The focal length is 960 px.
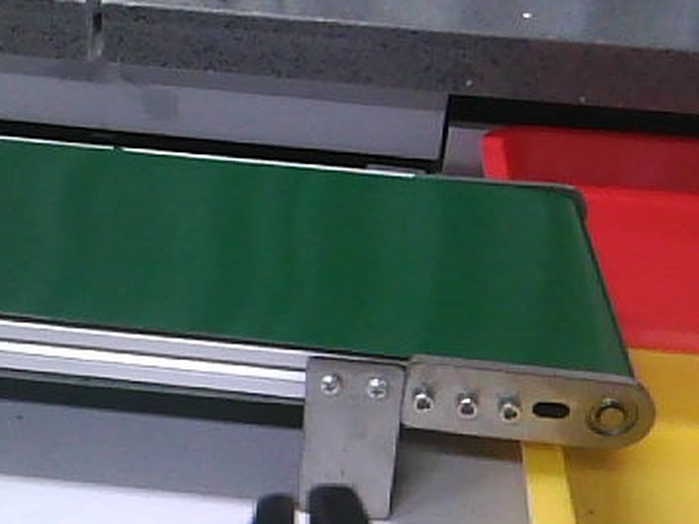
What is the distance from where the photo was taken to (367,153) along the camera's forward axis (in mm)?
645

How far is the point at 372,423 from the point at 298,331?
4.1 cm

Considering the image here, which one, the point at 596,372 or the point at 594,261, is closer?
the point at 596,372

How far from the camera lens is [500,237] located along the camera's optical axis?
40.5 centimetres

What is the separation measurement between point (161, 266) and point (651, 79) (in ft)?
1.16

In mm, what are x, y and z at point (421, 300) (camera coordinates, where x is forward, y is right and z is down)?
(355, 27, 14)

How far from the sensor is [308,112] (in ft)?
2.07

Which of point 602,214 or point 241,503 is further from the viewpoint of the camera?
point 602,214

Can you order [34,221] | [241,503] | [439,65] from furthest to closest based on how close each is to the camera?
[439,65] > [34,221] > [241,503]

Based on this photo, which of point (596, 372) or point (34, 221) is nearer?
point (596, 372)

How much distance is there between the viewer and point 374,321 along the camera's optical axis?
1.113ft

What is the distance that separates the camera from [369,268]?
373mm

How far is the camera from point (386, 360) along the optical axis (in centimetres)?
32.2

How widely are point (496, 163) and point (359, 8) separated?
0.13 m

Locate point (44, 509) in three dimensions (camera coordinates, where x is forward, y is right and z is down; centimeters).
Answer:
(34.4, -11.1, 9.0)

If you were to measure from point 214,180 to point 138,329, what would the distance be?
0.414ft

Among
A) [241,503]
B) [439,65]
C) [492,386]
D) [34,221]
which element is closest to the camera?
[492,386]

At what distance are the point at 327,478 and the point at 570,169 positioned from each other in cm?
34.6

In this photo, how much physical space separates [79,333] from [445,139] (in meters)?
0.36

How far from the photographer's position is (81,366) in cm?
32.9

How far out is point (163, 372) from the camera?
1.077 feet

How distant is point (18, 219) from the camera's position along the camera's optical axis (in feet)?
1.27

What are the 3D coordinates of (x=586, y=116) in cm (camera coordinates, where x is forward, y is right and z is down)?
(62.4, 14.9, -9.1)
